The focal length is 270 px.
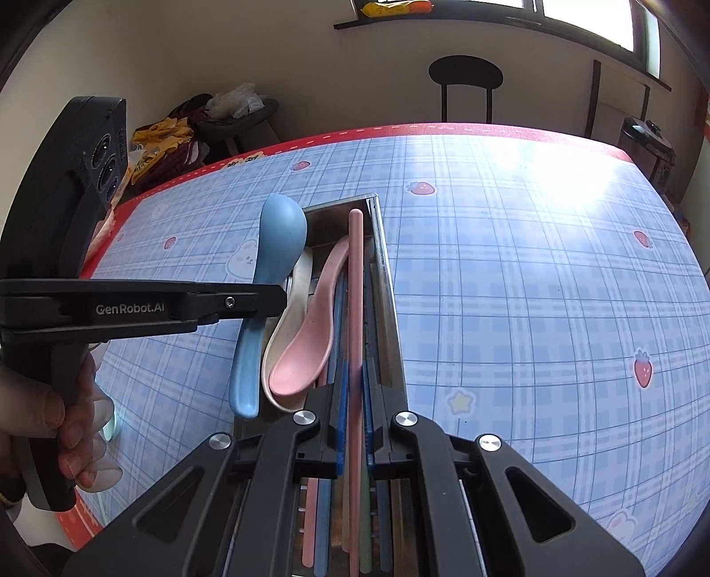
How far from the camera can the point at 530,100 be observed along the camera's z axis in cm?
72.2

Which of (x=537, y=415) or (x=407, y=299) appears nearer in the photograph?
(x=537, y=415)

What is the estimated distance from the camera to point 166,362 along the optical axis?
22.1 cm

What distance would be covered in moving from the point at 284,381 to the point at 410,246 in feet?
0.486

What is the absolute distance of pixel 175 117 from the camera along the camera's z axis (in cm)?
73.2

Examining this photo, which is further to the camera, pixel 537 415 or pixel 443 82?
pixel 443 82

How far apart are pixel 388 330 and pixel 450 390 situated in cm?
6.1

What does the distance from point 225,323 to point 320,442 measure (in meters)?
0.188

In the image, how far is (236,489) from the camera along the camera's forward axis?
6.0cm

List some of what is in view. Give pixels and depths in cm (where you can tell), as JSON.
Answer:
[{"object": "cream plastic spoon", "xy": [284, 337], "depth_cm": 17.5}, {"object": "pink plastic chopstick", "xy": [355, 284], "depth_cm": 13.4}, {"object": "pink plastic spoon", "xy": [306, 346], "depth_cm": 17.1}, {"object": "black round-backed chair", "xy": [466, 71]}, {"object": "long rectangular metal tray", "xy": [385, 284], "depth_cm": 16.1}]

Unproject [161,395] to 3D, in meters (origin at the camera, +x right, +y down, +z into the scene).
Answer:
(-0.183, 0.096, 0.201)

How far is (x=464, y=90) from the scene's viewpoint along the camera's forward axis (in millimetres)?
735

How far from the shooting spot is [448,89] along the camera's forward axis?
0.745m

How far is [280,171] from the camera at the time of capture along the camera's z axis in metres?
0.358

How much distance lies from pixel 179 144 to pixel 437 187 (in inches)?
34.04

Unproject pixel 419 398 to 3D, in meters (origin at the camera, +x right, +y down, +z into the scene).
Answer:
(0.041, 0.065, 0.159)

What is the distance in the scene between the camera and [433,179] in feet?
0.887

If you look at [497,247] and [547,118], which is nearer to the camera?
[497,247]
